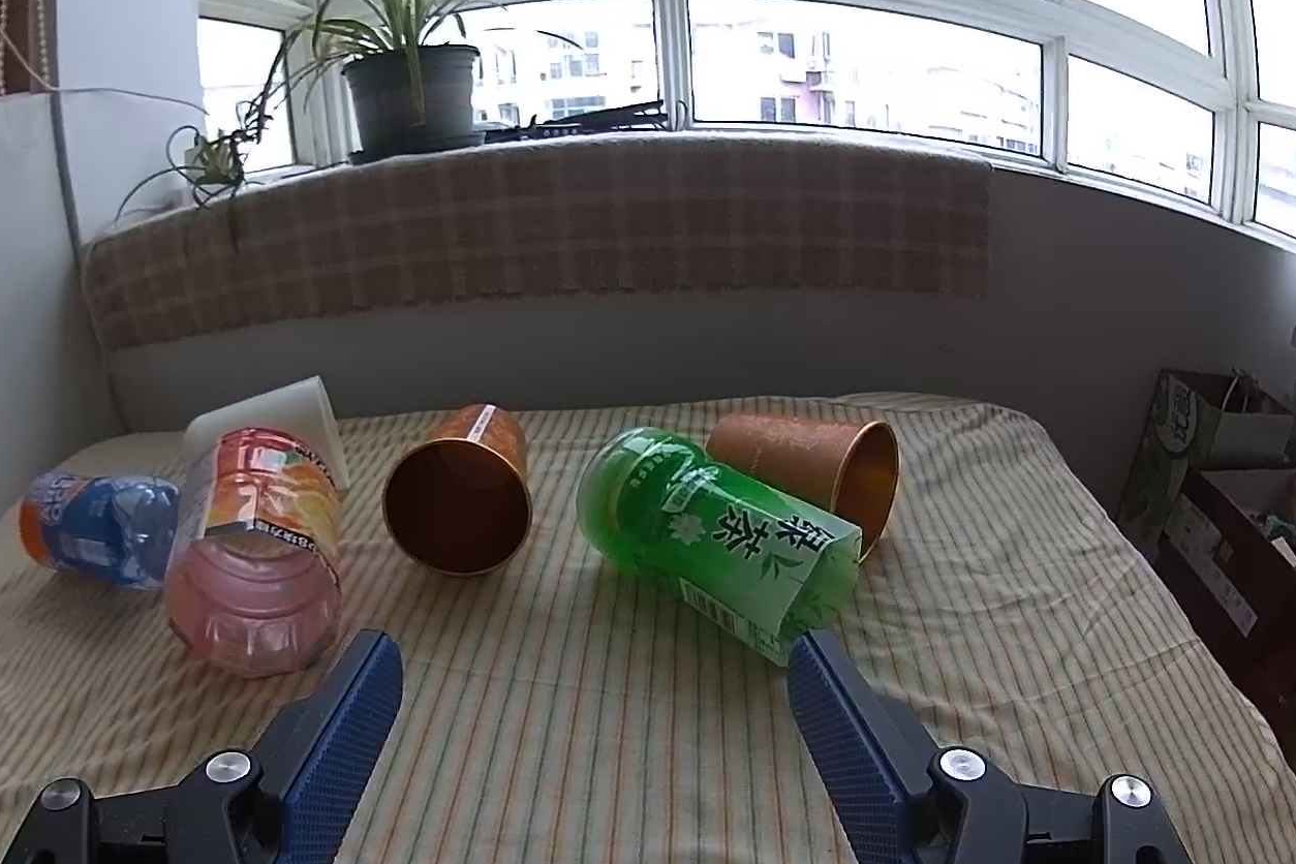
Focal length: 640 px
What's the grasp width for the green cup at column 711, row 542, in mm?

59 millimeters

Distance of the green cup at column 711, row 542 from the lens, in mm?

245 millimeters

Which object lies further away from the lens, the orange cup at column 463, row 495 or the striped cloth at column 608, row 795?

The orange cup

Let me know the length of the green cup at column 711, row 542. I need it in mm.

127 millimeters

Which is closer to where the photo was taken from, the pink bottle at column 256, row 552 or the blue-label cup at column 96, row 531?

The pink bottle

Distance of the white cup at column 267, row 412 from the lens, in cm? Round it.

34 centimeters

